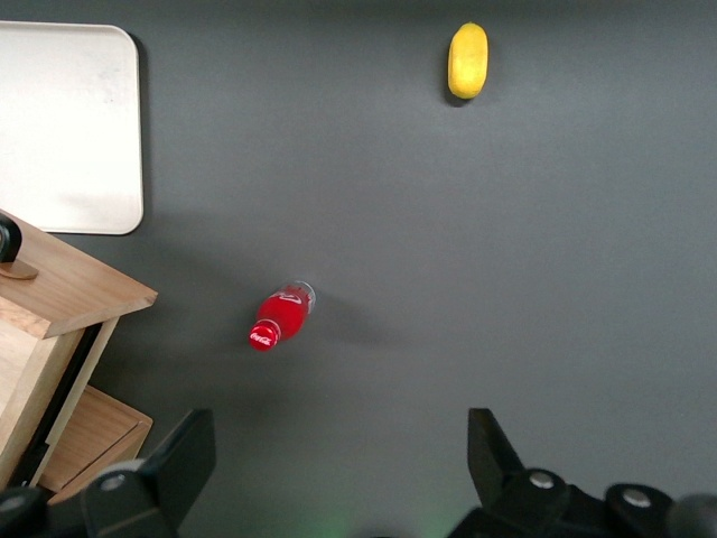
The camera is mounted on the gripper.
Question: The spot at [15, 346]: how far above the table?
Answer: about 272 millimeters

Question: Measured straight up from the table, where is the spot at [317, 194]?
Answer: about 0 millimeters

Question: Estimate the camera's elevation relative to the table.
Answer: about 593 millimeters

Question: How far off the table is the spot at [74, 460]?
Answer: about 131 millimeters

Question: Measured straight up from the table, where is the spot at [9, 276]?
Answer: about 292 millimeters

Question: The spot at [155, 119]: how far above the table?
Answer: about 0 millimeters

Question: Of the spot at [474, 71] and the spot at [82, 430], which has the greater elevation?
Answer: the spot at [82, 430]

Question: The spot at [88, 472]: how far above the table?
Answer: about 137 millimeters

